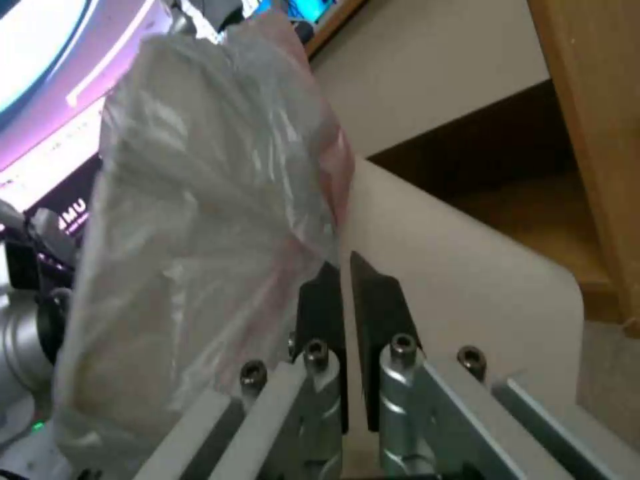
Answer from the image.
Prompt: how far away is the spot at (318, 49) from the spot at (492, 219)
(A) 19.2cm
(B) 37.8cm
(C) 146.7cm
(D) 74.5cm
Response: B

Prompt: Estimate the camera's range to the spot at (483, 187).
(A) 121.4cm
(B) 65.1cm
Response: B

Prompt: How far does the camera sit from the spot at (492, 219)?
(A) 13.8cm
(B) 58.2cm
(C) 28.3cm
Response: B

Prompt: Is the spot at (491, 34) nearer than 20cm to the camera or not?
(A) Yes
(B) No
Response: B

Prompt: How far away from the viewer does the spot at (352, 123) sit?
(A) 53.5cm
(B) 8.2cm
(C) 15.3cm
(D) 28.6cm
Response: A

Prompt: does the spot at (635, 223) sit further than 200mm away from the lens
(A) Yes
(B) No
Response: A

